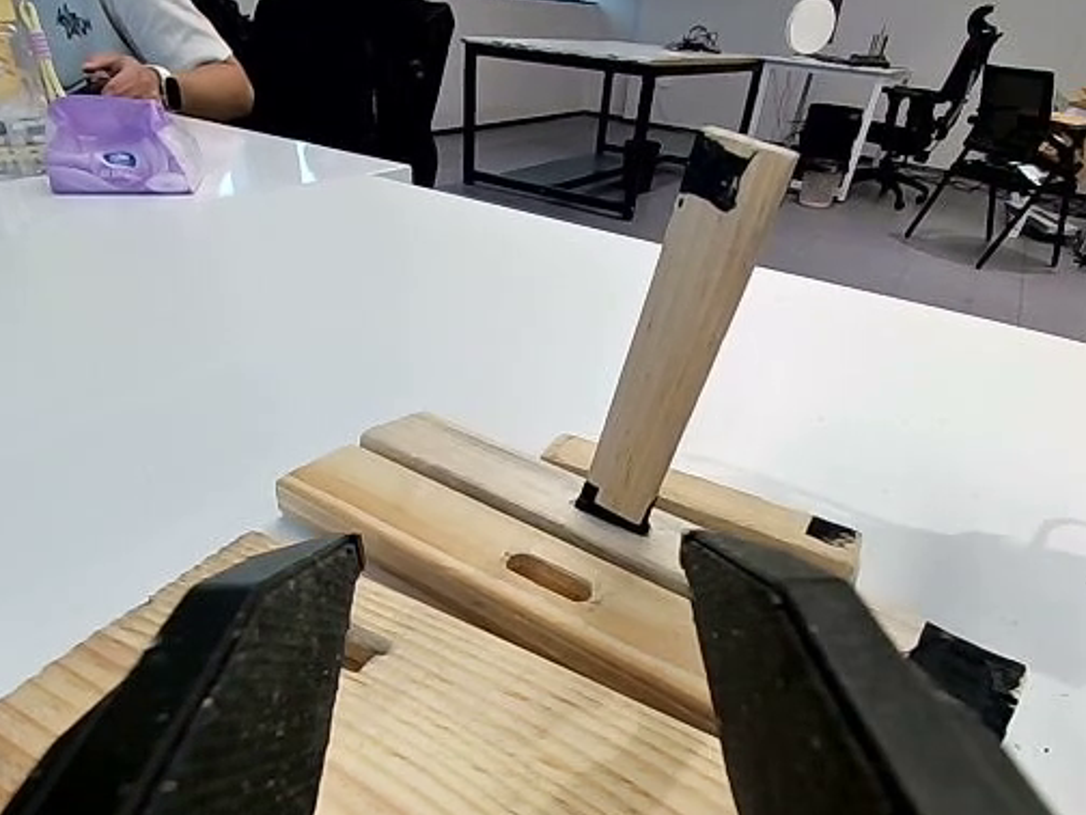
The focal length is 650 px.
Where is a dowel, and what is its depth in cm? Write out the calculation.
Location: (701, 309)
Edges: (642, 317), (720, 342)
Span in the image = sqrt((720 - 642)^2 + (342 - 317)^2) = 82 px
Physical span: about 2.4 cm
Distance = focal length * physical span / span in the image = 650 * 2.4 / 82 = 19.0 cm
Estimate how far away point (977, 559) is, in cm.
26.5
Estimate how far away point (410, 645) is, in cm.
18.1
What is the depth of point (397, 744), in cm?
15.5
